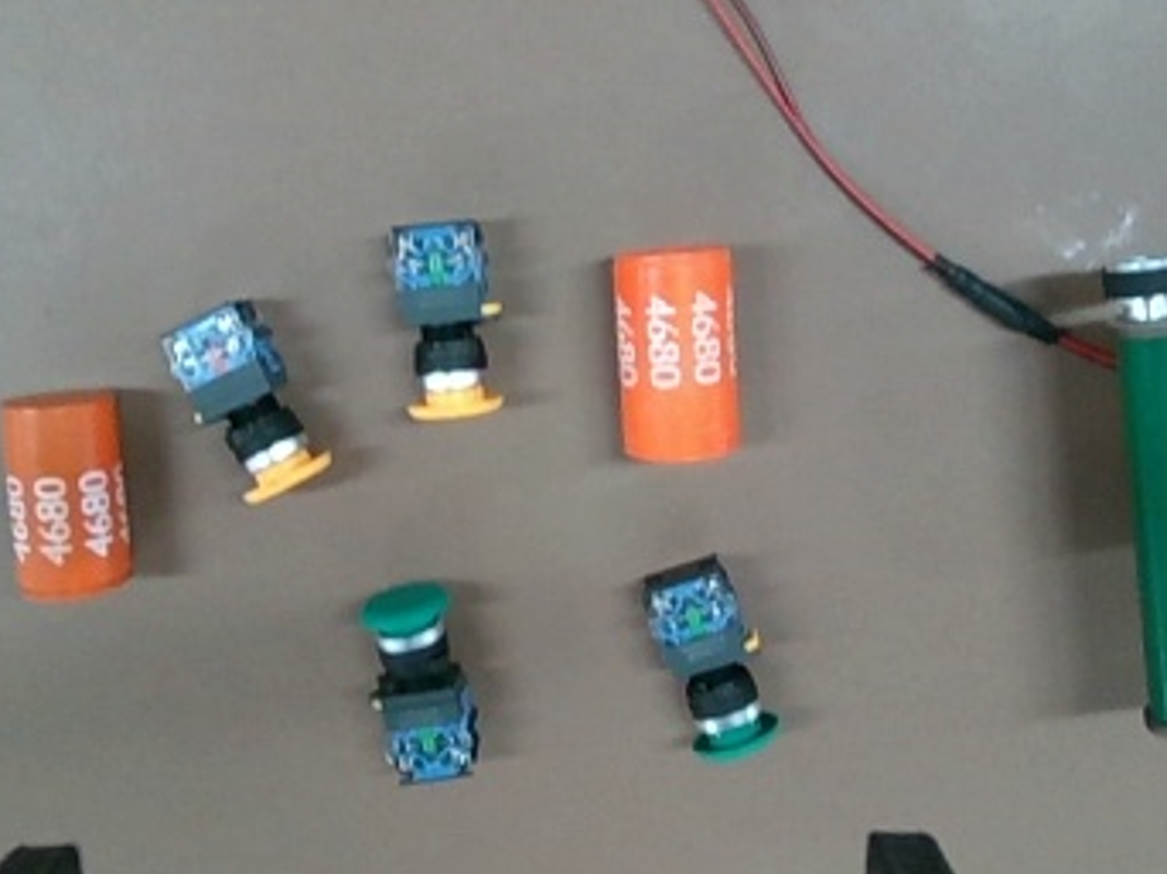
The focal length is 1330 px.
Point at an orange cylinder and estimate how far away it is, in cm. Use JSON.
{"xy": [673, 295], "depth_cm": 49.9}
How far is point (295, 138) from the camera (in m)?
0.540
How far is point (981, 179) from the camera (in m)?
0.530
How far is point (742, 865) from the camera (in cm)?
58.1
